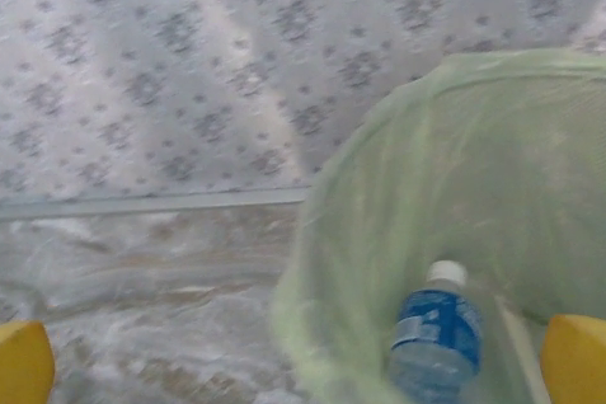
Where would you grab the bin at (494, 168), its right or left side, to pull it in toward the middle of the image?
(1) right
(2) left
(2)

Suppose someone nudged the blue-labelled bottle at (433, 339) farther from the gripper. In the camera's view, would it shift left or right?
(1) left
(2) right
(2)

